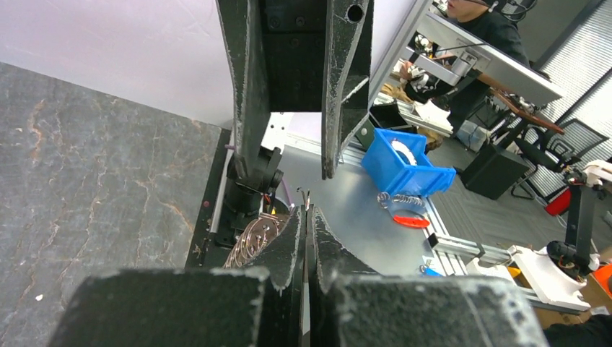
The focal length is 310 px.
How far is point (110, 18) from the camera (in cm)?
64.0
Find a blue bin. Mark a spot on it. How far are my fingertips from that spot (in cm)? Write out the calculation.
Where the fingertips would meet: pixel (307, 213), depth ≈ 14.9 cm
Blue bin: pixel (417, 180), depth ≈ 82.0 cm
Ahead = object depth - fingertip depth = 82.0 - 14.9 = 67.1 cm
Right of the fingertips ≈ 28.2 cm
Down from the fingertips ≈ -0.3 cm
Distance = sqrt(ahead^2 + right^2 + down^2) = sqrt(67.1^2 + 28.2^2 + (-0.3)^2) = 72.8 cm
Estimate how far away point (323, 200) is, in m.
0.714
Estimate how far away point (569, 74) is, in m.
3.556
